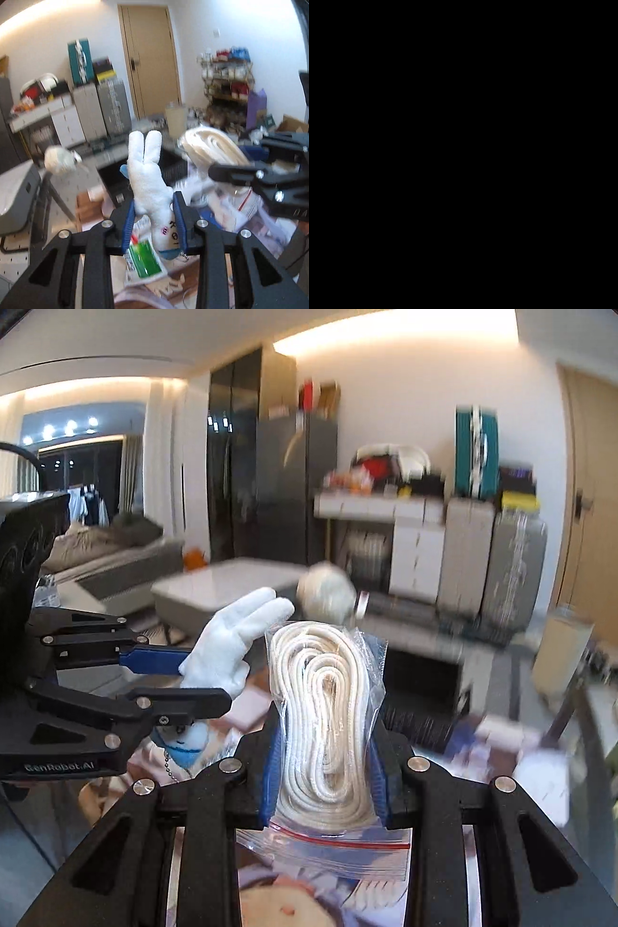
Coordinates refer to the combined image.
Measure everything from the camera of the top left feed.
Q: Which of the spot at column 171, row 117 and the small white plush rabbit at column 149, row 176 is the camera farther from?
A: spot at column 171, row 117
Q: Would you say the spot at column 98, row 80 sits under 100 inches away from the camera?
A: yes
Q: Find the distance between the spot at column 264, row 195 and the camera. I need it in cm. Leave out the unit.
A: 8.2
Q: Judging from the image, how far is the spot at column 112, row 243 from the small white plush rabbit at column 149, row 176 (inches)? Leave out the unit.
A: 2.3
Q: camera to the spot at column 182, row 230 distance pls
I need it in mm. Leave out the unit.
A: 76
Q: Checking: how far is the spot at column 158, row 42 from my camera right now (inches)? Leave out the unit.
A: 76.1
